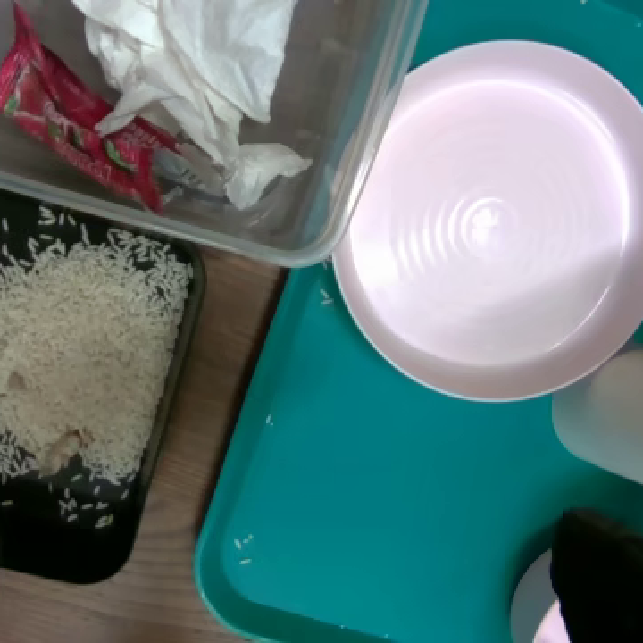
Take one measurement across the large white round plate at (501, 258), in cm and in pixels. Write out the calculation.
Physical size ≈ 19.0 cm
Edge pixels: (447, 394), (583, 58)
Size in pixels = sqrt((583 - 447)^2 + (394 - 58)^2) = 362 px
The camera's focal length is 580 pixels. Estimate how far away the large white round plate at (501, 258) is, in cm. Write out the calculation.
Depth = focal length * physical size / size in pixels = 580 * 19.0 / 362 = 30.4 cm
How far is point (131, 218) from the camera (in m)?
0.204
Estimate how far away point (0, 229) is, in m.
0.301
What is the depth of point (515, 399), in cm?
31.7
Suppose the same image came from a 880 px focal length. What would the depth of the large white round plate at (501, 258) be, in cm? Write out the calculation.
Depth = focal length * physical size / size in pixels = 880 * 19.0 / 362 = 46.2 cm
